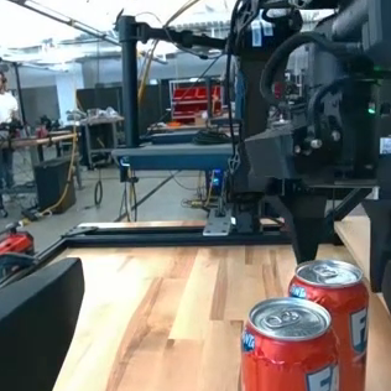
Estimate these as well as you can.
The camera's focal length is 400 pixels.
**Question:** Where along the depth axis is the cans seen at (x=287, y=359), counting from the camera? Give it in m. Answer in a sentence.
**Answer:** I'd say 0.24 m.

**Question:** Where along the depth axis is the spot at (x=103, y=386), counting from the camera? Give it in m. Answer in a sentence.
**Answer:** I'd say 0.39 m.

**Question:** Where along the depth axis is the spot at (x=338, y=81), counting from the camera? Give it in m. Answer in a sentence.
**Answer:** I'd say 0.29 m.

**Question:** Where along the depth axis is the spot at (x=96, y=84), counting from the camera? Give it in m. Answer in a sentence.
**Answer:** I'd say 5.23 m.

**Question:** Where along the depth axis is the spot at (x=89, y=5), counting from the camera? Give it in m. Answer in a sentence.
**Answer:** I'd say 5.02 m.

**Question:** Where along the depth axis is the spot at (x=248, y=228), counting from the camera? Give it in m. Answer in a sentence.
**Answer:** I'd say 0.79 m.

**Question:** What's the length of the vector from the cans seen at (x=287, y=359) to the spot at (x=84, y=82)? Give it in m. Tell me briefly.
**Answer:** Close to 5.52 m.

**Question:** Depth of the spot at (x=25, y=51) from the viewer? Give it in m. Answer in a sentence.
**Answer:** I'd say 5.11 m.

